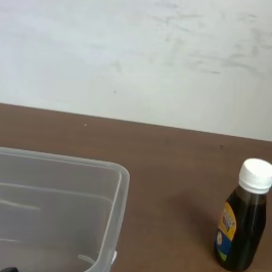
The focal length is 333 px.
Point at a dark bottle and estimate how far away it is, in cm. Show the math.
Position in the image: (245, 215)
Endpoints: (224, 208), (265, 221)
Apparent span = √((265 - 224)² + (221 - 208)²) = 43 px
True span ≈ 4.0 cm
Distance = focal length · true span / apparent span = 333 · 4.0 / 43 = 31.0 cm
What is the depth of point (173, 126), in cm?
64.4
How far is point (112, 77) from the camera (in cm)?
59.2
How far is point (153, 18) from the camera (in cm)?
54.8
